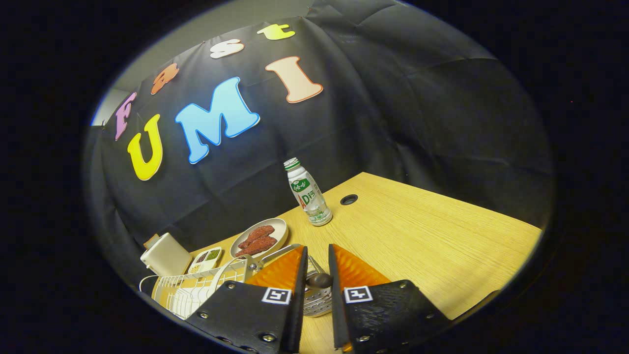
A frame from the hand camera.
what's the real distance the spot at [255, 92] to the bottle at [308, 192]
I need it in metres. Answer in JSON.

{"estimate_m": 0.512}

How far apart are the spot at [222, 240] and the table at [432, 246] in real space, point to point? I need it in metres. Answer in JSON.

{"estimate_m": 0.682}

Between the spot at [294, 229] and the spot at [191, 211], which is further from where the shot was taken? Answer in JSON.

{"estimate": "spot at [191, 211]"}

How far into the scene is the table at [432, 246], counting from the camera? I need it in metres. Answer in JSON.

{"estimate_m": 0.178}

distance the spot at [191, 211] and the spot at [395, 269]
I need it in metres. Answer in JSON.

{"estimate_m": 0.724}

